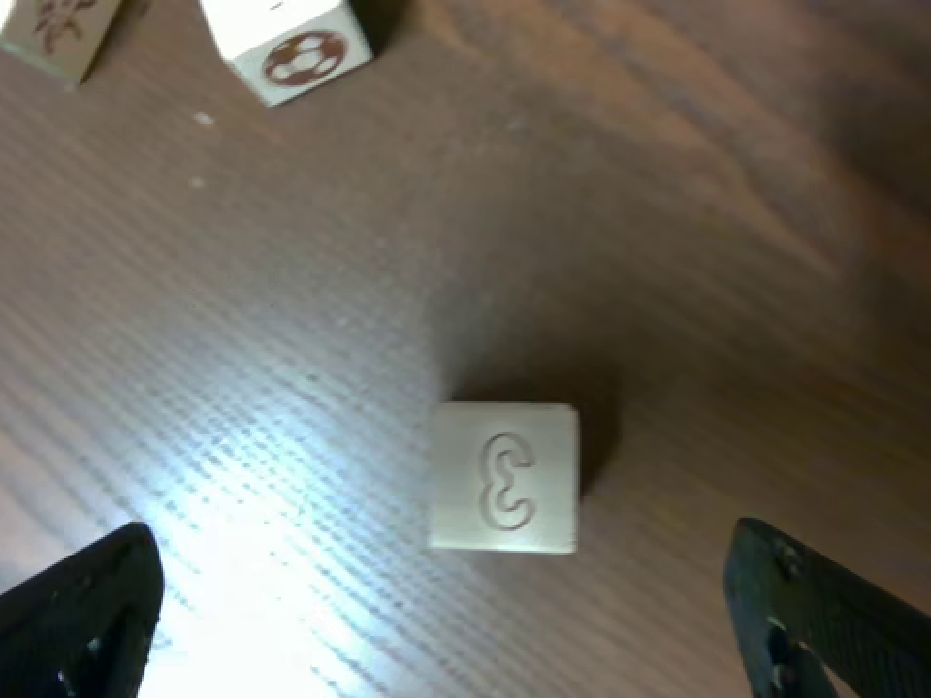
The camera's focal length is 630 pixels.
Q1. What is the fingertip distance to the brown-marked cream block @ (503, 448) (cm)? Digits only.
A1. 4

